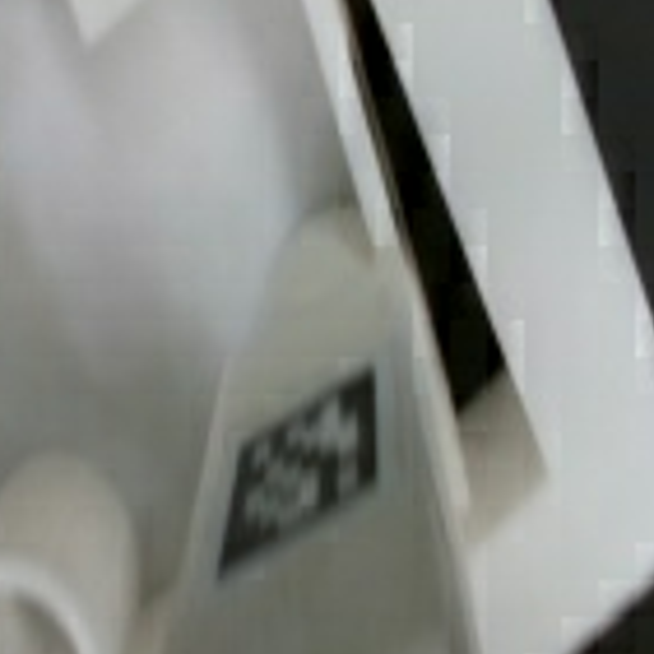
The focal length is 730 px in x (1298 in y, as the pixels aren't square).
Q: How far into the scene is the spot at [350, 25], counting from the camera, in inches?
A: The camera is 5.3in from the spot at [350, 25].
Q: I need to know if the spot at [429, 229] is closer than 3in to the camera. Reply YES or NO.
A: NO
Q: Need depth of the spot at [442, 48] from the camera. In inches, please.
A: About 4.3in.
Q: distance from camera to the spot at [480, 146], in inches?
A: Roughly 4.4in from the viewpoint.
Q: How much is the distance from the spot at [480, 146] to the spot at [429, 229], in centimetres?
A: 3.0cm
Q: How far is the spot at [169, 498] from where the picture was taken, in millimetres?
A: Maybe 156mm.
